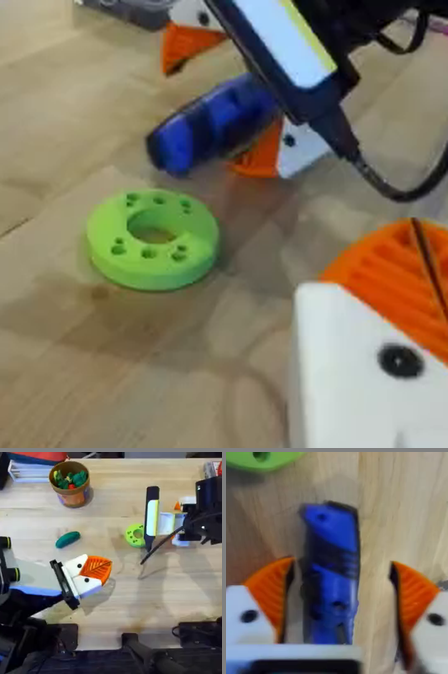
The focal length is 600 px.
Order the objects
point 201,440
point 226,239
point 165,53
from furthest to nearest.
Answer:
point 165,53 → point 226,239 → point 201,440

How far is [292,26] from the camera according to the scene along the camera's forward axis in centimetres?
28.5

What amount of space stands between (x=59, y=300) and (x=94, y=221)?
0.194 ft

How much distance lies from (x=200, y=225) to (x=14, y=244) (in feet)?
0.404

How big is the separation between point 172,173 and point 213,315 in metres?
0.152

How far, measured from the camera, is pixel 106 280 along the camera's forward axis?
0.391 meters

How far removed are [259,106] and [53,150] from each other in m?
0.174

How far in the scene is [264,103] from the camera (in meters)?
0.517

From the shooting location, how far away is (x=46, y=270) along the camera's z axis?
0.392 m

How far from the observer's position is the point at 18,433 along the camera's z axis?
0.304 metres

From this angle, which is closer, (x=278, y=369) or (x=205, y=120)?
(x=278, y=369)

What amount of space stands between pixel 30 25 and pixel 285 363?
51.5 centimetres

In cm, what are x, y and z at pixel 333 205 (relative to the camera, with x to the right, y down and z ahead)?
(9.0, -1.5, 48.5)

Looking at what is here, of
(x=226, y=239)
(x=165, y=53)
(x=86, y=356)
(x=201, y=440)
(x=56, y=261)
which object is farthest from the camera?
(x=165, y=53)

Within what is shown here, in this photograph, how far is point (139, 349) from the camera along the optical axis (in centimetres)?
35.0

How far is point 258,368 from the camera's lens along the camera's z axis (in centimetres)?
34.9

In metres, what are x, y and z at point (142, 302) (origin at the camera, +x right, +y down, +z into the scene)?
(-0.050, 0.049, 0.379)

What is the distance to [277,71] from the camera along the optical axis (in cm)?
29.3

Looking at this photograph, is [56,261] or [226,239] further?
[226,239]

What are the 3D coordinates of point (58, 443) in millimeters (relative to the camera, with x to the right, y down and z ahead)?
(-80, 108, 302)

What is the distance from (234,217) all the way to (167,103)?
0.601 feet

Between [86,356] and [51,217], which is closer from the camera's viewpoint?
[86,356]

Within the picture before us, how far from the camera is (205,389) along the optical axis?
334 mm
